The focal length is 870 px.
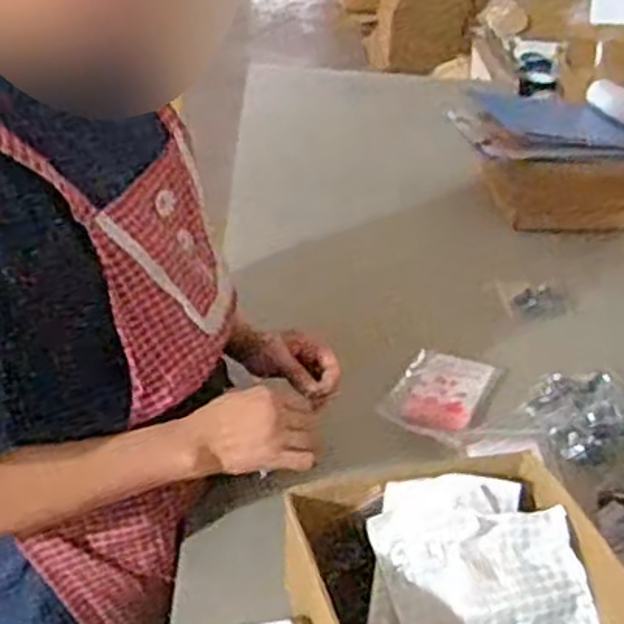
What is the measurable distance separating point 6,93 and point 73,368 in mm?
221

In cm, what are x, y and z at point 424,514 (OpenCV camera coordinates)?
(10.3, 18.5, 77.5)

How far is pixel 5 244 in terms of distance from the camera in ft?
2.353

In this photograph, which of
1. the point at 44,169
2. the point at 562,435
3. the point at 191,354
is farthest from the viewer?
the point at 562,435

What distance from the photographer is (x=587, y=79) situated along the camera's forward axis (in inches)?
79.77

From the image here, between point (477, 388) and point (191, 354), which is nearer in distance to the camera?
point (191, 354)

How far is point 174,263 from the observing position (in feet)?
2.753

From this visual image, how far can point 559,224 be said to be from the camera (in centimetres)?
153.8

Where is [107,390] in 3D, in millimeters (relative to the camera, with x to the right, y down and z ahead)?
(-180, 72, 795)

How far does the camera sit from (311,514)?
0.801 meters

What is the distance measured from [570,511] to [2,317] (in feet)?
1.693

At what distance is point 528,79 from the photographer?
2.456 m

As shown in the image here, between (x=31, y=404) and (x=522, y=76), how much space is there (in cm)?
203.6

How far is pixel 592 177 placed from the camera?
1516 millimetres

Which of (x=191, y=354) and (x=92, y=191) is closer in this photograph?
(x=92, y=191)

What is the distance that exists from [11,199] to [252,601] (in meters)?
0.410

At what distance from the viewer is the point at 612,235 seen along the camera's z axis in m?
1.486

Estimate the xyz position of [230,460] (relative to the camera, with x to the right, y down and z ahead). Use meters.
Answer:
(-0.078, 0.144, 0.838)

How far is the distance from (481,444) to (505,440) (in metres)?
0.031

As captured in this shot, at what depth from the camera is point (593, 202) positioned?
1507 mm

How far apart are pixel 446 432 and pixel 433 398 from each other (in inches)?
2.14

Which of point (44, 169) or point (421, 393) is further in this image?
point (421, 393)

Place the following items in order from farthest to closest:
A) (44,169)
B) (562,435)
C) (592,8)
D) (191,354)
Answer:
(592,8) > (562,435) > (191,354) > (44,169)
